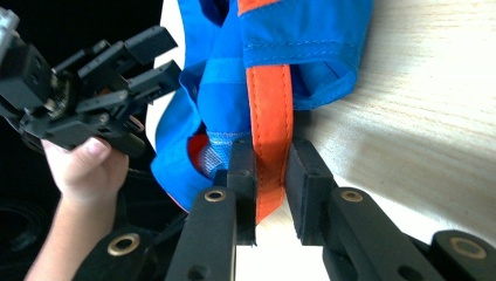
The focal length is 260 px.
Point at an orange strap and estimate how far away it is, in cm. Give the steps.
Position in the image: (269, 105)
Endpoints: (253, 145), (290, 143)
Size in the image = sqrt((290 - 253)**2 + (145 - 143)**2) = 37 px
Real size ~ 1.4 cm
Distance = focal length * real size / size in the image = 260 * 1.4 / 37 = 9.8 cm
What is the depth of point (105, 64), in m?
0.228
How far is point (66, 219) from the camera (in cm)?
27.4
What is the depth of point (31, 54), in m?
0.194
